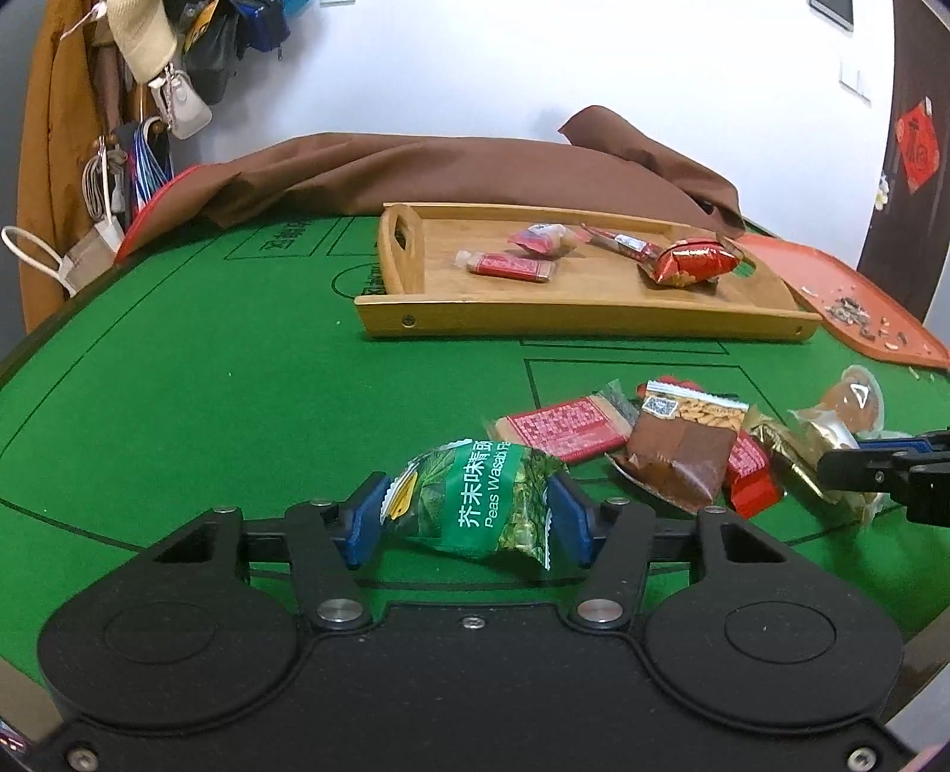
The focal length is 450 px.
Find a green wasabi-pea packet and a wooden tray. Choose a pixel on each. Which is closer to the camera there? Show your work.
Green wasabi-pea packet: pixel (466, 497), depth: about 13.6 cm
Wooden tray: pixel (598, 306), depth: about 26.8 cm
Comparison: 13.6 < 26.8
Closer: green wasabi-pea packet
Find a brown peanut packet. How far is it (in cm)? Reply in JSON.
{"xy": [681, 440], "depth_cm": 17.6}
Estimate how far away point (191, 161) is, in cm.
89.9
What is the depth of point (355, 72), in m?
0.822
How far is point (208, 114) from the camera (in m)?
0.595
